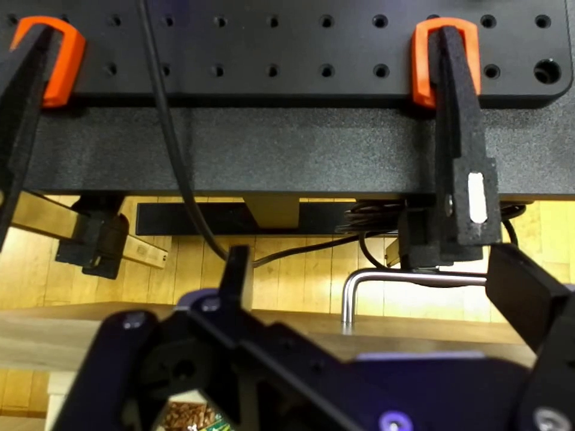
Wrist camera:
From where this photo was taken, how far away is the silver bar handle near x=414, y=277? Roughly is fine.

Roughly 24 cm from the viewpoint.

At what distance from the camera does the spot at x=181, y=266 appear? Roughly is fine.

97 cm or so.

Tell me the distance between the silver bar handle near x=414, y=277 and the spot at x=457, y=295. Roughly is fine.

roughly 81 cm

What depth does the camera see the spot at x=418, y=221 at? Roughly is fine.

Around 23 cm.

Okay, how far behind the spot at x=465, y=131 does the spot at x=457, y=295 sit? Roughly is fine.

By about 82 cm.

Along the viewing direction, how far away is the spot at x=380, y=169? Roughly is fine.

It's 21 cm away.

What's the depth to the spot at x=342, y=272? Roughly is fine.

Its depth is about 98 cm.

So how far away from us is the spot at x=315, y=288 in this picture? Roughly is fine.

Around 97 cm.

